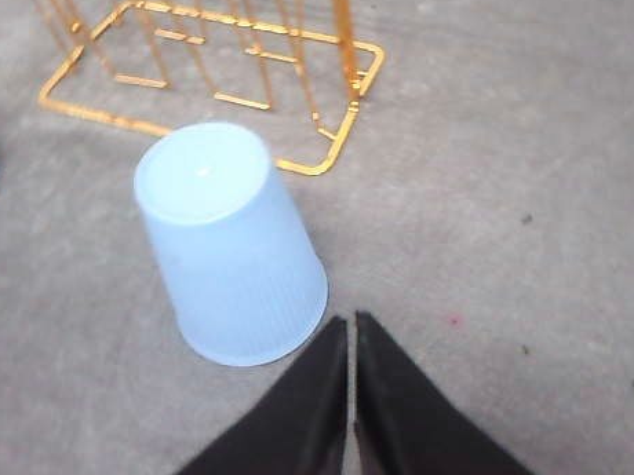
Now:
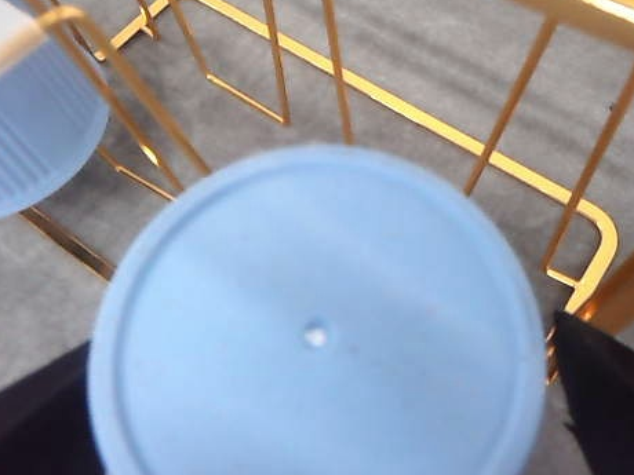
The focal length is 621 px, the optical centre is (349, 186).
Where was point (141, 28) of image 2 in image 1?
[114, 20]
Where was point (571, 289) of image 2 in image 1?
[365, 76]
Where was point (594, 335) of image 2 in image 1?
on the gripper
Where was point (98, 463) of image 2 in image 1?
on the gripper
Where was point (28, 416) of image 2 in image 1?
on the gripper
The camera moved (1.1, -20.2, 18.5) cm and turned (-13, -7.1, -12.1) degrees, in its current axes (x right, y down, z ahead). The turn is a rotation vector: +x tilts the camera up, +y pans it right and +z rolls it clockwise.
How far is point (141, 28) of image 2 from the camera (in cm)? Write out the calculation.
In image 1: (114, 20)
Lens distortion: small
Without the rotation = (114, 20) rotated by (13, 7.1, 12.1) degrees = (237, -176)
Disparity in y = -176 − 28 = -204 px
Pixels from centre = -176 − 186 = -362 px
Depth = (focal length × move down − pixels from centre × move ahead) / disparity = (621 × (-20.2) − (-362) × 18.5) / (-204) = (-12544.2 − (-6697)) / (-204) = -5847.2 / (-204) = 28.7 cm
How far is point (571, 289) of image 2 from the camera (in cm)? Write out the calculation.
In image 1: (365, 76)
Lens distortion: small
Without the rotation = (365, 76) rotated by (13, 7.1, 12.1) degrees = (487, -65)
Disparity in y = -65 − 289 = -354 px
Pixels from centre = -65 − 186 = -251 px
Depth = (focal length × move down − pixels from centre × move ahead) / disparity = (621 × (-20.2) − (-251) × 18.5) / (-354) = (-12544.2 − (-4643.5)) / (-354) = -7900.7 / (-354) = 22.3 cm
